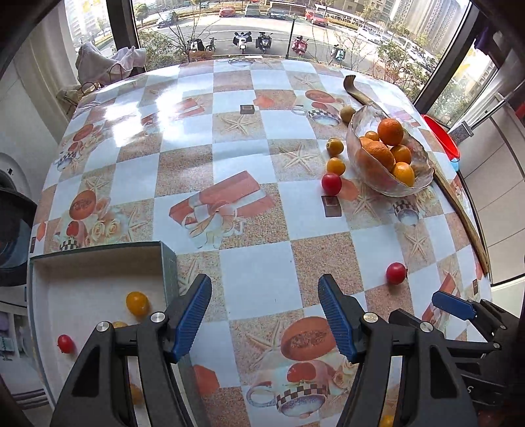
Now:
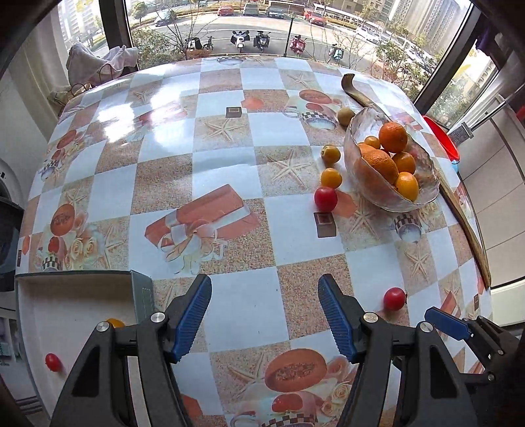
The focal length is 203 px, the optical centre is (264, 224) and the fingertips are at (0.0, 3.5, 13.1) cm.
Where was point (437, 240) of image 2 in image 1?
[434, 225]
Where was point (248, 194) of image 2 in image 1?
[264, 179]
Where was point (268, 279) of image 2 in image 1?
[283, 251]
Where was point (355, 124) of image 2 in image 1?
[356, 120]
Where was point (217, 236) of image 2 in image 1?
[237, 214]
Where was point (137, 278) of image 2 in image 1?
[165, 250]
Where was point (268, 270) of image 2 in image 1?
[283, 243]
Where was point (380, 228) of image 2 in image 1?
[380, 211]
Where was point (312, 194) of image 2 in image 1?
[319, 180]
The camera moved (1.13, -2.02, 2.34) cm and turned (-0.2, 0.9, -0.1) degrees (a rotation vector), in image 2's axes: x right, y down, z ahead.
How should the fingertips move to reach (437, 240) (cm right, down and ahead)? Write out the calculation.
Match in image 1: (434, 225)
Lens distortion: too large to triangulate
Depth ≈ 19.5 cm
Right of the camera ≈ 22.9 cm
Down from the camera ≈ 2.1 cm
Offset = (right, down, depth) - fingertips = (22.9, 2.1, 19.5) - (0.0, 3.5, 13.1) = (22.9, -1.4, 6.4) cm
Between the fingers? no
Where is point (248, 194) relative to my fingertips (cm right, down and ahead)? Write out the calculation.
Match in image 1: (264, 179)
Lens distortion: small
Corrected for the turn = (264, 179) rotated by (0.2, -0.9, 0.1) degrees = (261, 178)
Parallax in y = 178 - 194 = -16 px
Pixels from centre = 178 - 224 = -46 px
Depth = (focal length × move down - pixels from centre × move ahead) / parallax = (203 × (-2.02) - (-46) × 2.34) / (-16) = (-410.06 - (-107.64)) / (-16) = -302.42 / (-16) = 18.9 cm
Right of the camera = (x - centre x) × depth / focal length = (248 - 264) × 18.9 / 203 = -1.5 cm
Down from the camera = (y - centre y) × depth / focal length = (194 - 224) × 18.9 / 203 = -2.8 cm
Offset = (right, down, depth) - fingertips = (-1.5, -2.8, 18.9) - (0.0, 3.5, 13.1) = (-1.5, -6.3, 5.8) cm
Between the fingers? no
